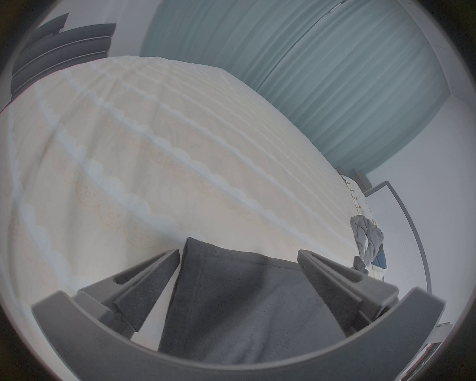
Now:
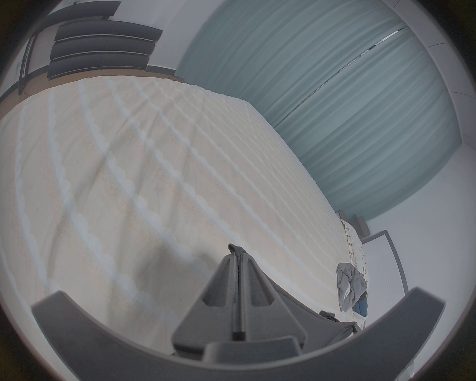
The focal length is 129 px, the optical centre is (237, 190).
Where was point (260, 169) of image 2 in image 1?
[250, 122]
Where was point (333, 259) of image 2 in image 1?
[345, 213]
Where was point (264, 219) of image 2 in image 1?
[268, 171]
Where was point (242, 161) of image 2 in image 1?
[227, 114]
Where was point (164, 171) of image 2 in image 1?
[126, 127]
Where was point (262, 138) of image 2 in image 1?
[245, 96]
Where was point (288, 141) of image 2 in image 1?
[273, 103]
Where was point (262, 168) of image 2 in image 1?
[253, 121]
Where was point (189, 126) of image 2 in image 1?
[156, 86]
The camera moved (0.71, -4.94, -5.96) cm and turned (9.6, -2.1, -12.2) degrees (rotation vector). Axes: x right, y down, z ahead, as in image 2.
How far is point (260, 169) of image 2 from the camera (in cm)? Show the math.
In image 1: (250, 122)
Lens distortion: too large to triangulate
Depth by eye ≈ 41.6 cm
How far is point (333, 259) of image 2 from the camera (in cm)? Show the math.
In image 1: (345, 213)
Lens distortion: too large to triangulate
Depth by eye ≈ 48.6 cm
